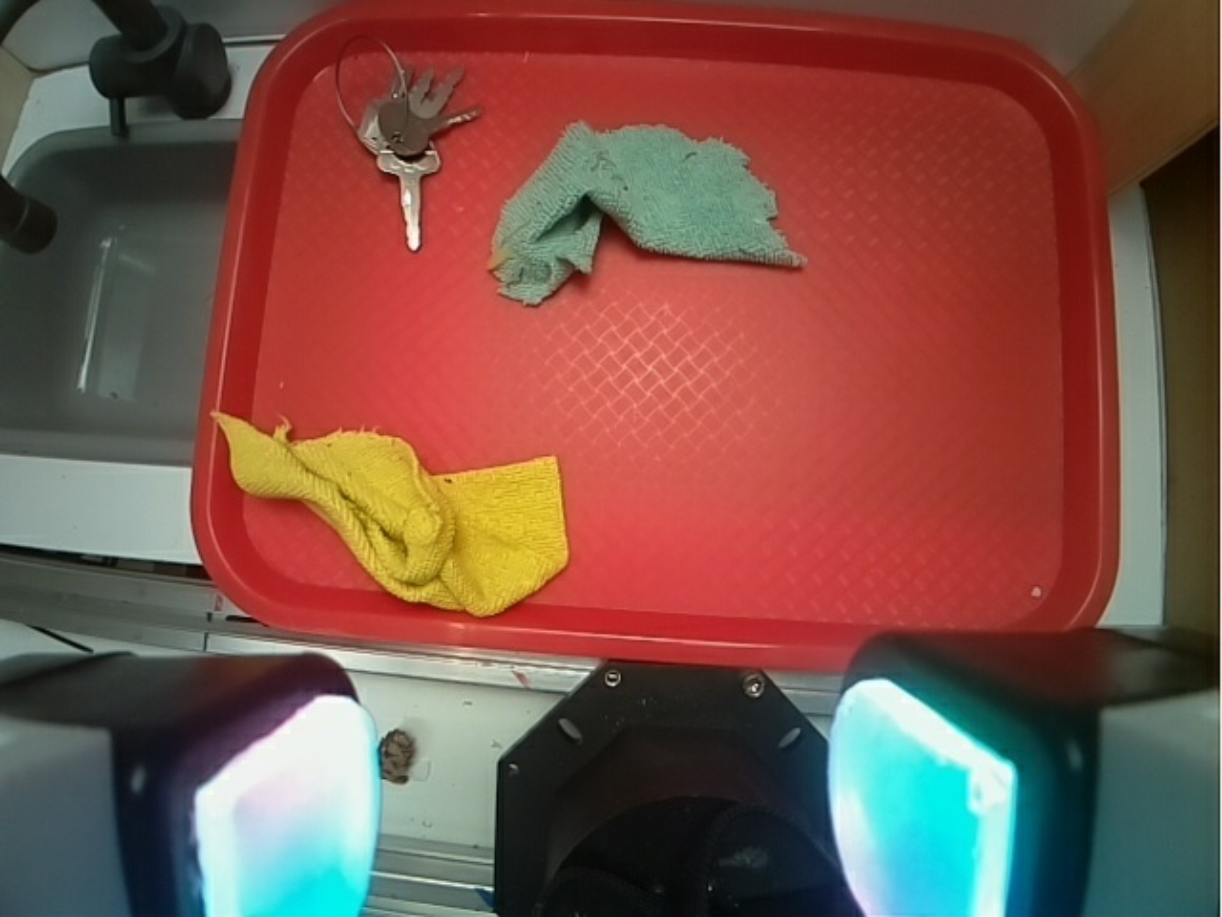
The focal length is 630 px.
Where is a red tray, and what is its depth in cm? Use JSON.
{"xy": [800, 518], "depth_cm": 28.9}
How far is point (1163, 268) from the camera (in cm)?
29.2
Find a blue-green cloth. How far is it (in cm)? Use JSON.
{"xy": [640, 201], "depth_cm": 29.8}
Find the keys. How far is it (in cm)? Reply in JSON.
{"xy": [405, 132], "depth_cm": 30.9}
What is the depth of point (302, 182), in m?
0.310
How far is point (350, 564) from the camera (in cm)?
29.7
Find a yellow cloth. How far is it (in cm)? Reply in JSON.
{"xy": [432, 514], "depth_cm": 27.2}
